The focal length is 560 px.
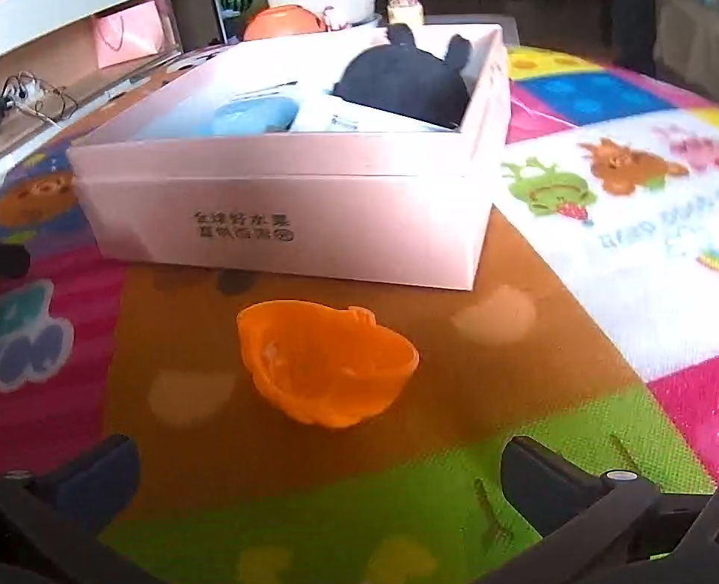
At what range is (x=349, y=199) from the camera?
217mm

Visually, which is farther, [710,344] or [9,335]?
[9,335]

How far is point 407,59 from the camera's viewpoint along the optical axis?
0.28 m

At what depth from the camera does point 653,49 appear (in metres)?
1.71

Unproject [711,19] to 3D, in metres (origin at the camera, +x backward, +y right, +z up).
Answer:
(-1.074, 0.895, 0.682)

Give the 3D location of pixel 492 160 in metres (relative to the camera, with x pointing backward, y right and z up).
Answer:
(-0.269, 0.067, 0.066)

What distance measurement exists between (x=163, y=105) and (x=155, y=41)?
7.689 ft

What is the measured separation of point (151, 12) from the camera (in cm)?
217.7

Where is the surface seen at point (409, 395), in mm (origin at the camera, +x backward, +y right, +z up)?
(-189, 17, -35)

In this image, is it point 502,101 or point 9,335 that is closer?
point 9,335

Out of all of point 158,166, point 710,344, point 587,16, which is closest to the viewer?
point 710,344

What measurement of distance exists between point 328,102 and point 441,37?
0.465 ft

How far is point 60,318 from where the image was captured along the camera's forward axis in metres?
0.25

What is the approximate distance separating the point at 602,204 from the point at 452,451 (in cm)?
16.8

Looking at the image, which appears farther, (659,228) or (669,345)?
(659,228)

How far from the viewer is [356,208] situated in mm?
218

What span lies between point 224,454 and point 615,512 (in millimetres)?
133

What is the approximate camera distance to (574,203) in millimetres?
272

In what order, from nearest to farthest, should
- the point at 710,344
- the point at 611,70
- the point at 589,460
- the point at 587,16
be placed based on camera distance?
the point at 589,460 < the point at 710,344 < the point at 611,70 < the point at 587,16

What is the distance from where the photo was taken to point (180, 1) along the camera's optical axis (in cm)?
246.5

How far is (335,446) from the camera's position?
0.17 m

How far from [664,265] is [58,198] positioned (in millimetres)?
394

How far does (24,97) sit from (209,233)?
2.21m
